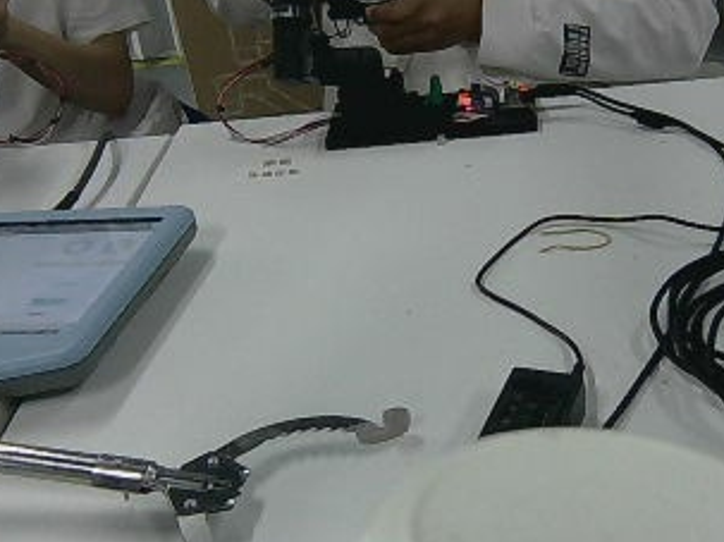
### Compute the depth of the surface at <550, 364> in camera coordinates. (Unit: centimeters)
70 cm.

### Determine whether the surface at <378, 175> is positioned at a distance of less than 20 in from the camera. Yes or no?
No.

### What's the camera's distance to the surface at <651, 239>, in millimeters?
807 mm.

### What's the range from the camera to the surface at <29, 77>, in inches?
53 in.

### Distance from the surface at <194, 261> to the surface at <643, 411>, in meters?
0.39 m.

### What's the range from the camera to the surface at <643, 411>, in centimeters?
65 cm.

